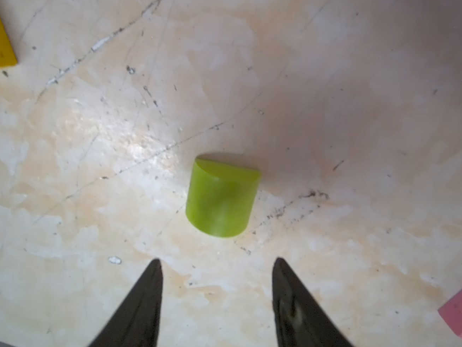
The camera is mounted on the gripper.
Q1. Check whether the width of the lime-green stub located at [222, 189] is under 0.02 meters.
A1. No

